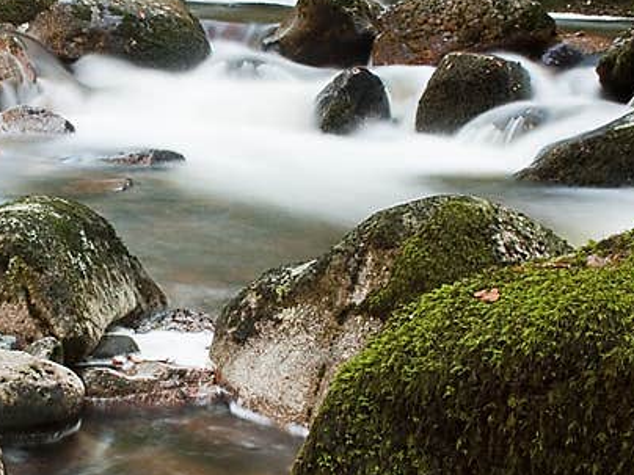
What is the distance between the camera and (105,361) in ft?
18.0

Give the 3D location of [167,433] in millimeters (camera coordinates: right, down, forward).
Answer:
(-624, 818, 4894)

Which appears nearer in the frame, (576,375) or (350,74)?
(576,375)

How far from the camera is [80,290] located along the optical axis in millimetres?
5565

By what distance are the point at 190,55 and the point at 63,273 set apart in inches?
340

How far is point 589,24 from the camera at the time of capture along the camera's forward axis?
1549 cm

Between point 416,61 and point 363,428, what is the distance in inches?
425

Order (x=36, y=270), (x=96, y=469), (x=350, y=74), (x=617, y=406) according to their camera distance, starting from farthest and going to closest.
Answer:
(x=350, y=74)
(x=36, y=270)
(x=96, y=469)
(x=617, y=406)

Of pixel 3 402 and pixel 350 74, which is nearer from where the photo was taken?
pixel 3 402

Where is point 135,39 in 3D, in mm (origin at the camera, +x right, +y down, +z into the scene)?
(-2047, -2226, 13441)

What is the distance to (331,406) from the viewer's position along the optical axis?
2.79m

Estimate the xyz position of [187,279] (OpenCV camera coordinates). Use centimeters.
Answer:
(-80, 26, 729)

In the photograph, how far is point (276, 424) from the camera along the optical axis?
4.98 meters

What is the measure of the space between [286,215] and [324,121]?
2.85m

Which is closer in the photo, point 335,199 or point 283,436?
point 283,436

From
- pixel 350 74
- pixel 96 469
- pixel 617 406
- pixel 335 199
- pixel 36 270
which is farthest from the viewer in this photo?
pixel 350 74

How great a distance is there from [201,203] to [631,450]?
7.05 meters

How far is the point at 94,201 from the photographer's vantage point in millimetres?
9021

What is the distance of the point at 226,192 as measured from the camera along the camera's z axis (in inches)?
385

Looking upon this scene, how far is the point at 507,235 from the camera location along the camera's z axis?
492 centimetres

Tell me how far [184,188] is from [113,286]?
154 inches

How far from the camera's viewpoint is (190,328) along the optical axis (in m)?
6.06

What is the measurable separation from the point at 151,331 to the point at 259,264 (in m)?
1.91
